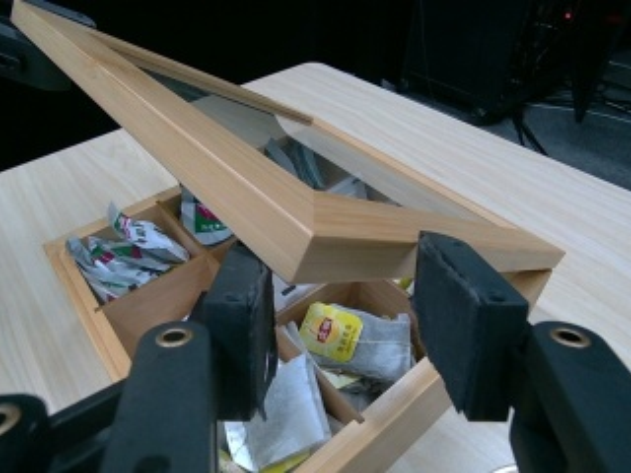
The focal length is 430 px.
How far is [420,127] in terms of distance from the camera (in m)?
0.53

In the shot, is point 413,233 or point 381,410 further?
point 381,410

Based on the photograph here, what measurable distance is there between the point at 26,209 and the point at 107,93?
1.139ft

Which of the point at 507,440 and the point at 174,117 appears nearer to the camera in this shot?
the point at 174,117

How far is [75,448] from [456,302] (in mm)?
63

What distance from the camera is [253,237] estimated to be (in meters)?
0.09

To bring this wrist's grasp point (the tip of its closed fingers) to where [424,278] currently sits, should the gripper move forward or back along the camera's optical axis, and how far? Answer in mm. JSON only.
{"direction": "back", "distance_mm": 24}

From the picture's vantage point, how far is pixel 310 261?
0.263ft

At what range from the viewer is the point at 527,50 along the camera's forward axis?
68.25 inches

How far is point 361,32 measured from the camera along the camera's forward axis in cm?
154.3

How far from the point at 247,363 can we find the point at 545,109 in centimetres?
215.1

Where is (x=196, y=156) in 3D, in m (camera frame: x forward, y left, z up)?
(0.101, 0.028, 0.019)

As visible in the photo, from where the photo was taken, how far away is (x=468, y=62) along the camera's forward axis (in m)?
1.66

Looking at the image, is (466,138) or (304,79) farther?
(304,79)

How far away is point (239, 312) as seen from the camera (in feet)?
0.23

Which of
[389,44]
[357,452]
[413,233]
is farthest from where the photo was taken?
[389,44]

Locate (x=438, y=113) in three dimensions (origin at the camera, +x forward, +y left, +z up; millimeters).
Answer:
(557, -159, 160)

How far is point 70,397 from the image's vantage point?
279 mm

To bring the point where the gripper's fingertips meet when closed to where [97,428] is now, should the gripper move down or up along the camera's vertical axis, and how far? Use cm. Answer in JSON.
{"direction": "down", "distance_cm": 2.2}

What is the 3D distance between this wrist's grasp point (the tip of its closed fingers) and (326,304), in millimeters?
147

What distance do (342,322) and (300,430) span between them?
2.64 inches

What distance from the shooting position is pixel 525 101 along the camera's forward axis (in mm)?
1864

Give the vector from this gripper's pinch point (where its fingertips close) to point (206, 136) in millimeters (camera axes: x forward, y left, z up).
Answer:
(1, 36, 33)

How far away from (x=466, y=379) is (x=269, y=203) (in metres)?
0.05

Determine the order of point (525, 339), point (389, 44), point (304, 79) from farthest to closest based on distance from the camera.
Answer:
point (389, 44) → point (304, 79) → point (525, 339)

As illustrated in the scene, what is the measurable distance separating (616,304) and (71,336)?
1.350 ft

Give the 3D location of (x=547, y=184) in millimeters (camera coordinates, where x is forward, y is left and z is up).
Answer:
(442, -237, 54)
